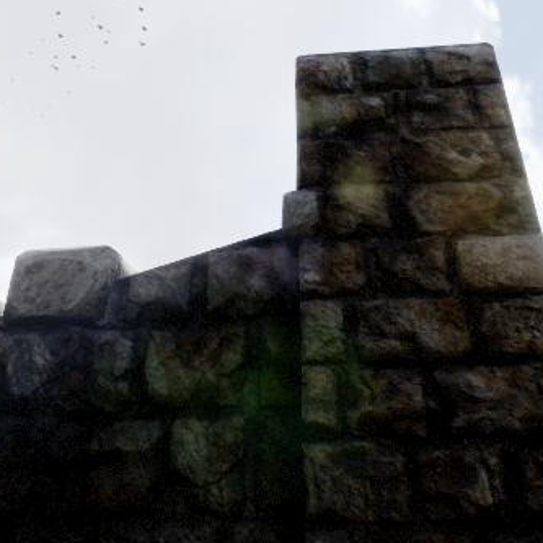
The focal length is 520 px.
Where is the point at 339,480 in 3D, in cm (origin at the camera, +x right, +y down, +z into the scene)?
(32, 91, 252)

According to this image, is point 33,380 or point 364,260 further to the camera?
point 33,380

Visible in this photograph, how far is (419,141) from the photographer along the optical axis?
298 centimetres

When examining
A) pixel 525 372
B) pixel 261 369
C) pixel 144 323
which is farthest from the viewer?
pixel 144 323

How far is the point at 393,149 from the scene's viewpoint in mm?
2994

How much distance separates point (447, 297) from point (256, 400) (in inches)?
45.3

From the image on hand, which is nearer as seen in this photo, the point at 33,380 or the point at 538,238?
the point at 538,238

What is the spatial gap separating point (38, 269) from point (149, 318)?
32.2 inches

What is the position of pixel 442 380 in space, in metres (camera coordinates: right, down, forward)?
(0.82, 0.50, 2.58)

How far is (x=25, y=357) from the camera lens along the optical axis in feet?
10.8

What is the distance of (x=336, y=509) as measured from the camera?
2493mm

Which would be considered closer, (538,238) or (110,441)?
(538,238)

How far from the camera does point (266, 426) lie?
2923 mm

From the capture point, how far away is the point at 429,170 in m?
2.92

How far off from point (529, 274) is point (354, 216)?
3.08ft

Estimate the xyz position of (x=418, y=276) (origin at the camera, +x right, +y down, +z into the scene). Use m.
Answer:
(0.77, 0.02, 2.74)

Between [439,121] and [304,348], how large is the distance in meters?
1.55

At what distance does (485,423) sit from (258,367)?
3.87 ft

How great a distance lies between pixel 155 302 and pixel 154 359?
13.0 inches

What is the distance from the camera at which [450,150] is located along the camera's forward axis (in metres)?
2.93

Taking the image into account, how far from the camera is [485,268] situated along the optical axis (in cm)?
267

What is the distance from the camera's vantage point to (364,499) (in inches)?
97.9

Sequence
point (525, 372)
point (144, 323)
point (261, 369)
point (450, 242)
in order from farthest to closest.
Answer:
1. point (144, 323)
2. point (261, 369)
3. point (450, 242)
4. point (525, 372)
